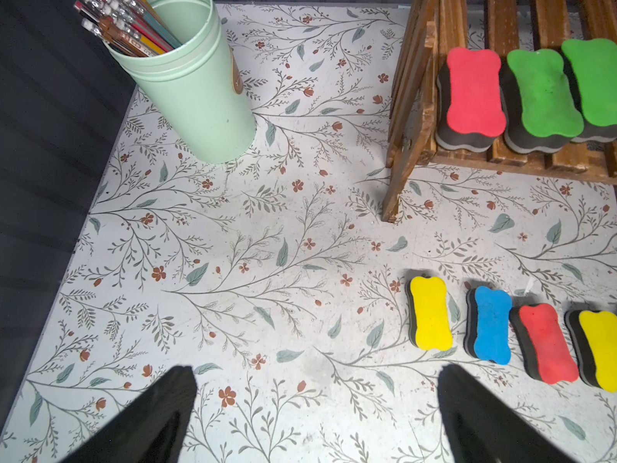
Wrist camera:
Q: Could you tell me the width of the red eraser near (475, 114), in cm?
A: about 3.2 cm
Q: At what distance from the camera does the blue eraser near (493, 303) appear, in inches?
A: about 10.9 in
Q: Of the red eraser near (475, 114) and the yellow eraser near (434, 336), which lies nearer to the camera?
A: the red eraser
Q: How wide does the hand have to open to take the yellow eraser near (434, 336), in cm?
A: about 3.5 cm
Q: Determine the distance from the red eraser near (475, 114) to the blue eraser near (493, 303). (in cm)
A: about 19.8 cm
